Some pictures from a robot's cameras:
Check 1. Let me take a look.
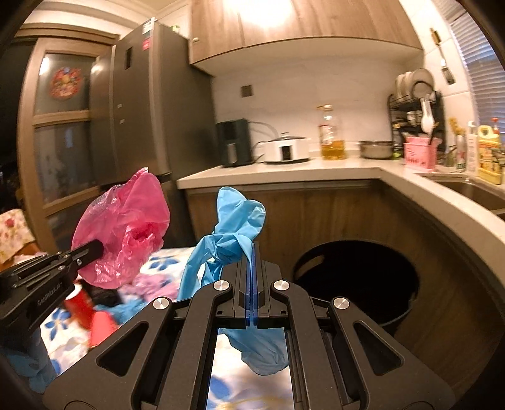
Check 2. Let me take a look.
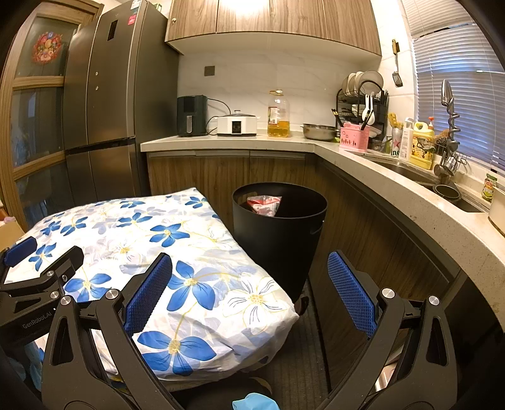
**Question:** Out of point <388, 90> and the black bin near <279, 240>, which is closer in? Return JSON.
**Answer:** {"value": "black bin near <279, 240>"}

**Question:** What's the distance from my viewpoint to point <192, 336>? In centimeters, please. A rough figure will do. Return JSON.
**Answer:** {"value_cm": 21}

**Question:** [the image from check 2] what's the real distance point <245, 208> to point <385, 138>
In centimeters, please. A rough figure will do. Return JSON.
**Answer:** {"value_cm": 108}

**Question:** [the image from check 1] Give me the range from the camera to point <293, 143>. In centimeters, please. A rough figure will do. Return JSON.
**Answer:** {"value_cm": 102}

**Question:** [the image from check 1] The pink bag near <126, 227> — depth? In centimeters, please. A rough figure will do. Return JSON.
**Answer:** {"value_cm": 15}

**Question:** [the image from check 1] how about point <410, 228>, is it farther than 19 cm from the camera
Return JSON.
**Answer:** {"value": true}

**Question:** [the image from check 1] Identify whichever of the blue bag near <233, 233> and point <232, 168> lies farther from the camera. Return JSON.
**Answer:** {"value": "point <232, 168>"}

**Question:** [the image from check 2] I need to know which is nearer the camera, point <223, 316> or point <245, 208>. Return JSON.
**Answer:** {"value": "point <223, 316>"}

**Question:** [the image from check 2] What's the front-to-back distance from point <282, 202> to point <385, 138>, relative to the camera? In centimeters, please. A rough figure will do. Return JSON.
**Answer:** {"value_cm": 41}

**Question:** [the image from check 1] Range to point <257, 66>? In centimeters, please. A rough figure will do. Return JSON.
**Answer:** {"value_cm": 120}

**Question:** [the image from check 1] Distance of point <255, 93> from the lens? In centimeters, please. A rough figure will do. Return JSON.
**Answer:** {"value_cm": 127}

